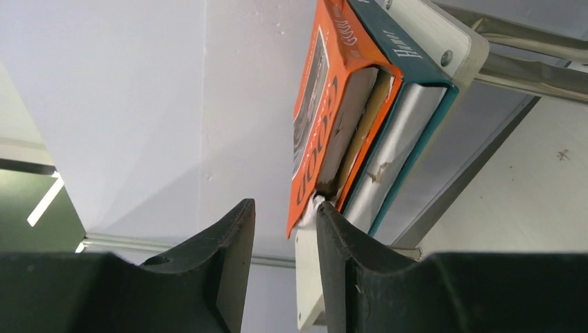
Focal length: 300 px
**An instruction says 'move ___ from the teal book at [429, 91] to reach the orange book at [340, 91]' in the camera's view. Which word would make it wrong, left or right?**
right

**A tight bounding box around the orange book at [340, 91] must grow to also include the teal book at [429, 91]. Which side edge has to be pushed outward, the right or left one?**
right

